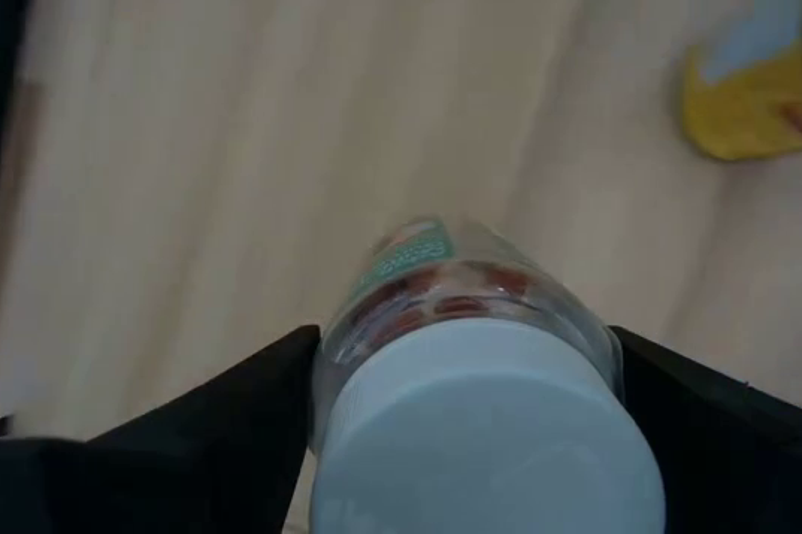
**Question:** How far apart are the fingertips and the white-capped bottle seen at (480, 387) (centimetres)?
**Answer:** Roughly 5.0 cm.

